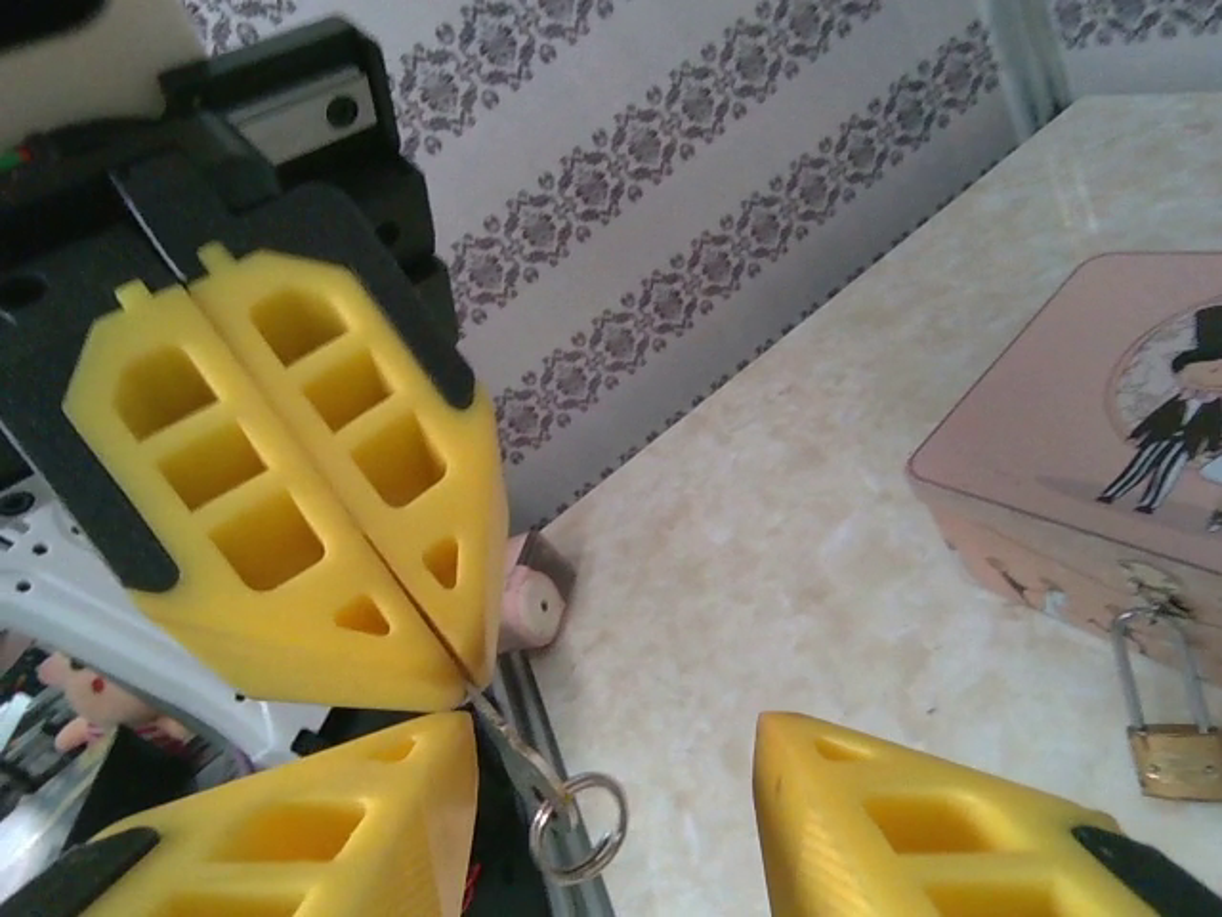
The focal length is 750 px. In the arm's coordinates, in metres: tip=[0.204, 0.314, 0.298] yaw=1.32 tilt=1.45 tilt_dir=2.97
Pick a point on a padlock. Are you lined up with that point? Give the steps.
Padlock: at (1169, 755)
Spot straight below the gripper: below the picture
Error right in the picture: about 0.088 m
Error up in the picture: about 0.116 m
Picture right, in the arm's axes = (cos(yaw), sin(yaw)) = (cos(1.32), sin(1.32)) = (0.248, 0.969)
Picture up, in the arm's axes = (-sin(yaw), cos(yaw)) = (-0.969, 0.248)
Move = error right * picture right + error up * picture up = 0.088 * (0.248, 0.969) + 0.116 * (-0.969, 0.248) = (-0.091, 0.114) m
Target = tip + move = (0.204, 0.314) + (-0.091, 0.114) = (0.113, 0.428) m
Distance to move = sqrt((-0.091)^2 + 0.114^2) = 0.146 m
Lined up (within 0.02 m)? 0.146 >= 0.02, so no
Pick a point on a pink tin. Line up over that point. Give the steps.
Pink tin: at (1070, 459)
Spot straight below the gripper: below the picture
Error right in the picture: about 0.116 m
Error up in the picture: about 0.215 m
Picture right, in the arm's axes = (cos(yaw), sin(yaw)) = (cos(1.32), sin(1.32)) = (0.248, 0.969)
Picture up, in the arm's axes = (-sin(yaw), cos(yaw)) = (-0.969, 0.248)
Move = error right * picture right + error up * picture up = 0.116 * (0.248, 0.969) + 0.215 * (-0.969, 0.248) = (-0.180, 0.166) m
Target = tip + move = (0.204, 0.314) + (-0.180, 0.166) = (0.024, 0.480) m
Distance to move = sqrt((-0.180)^2 + 0.166^2) = 0.245 m
Lined up before the move (within 0.02 m)? 0.245 >= 0.02, so no
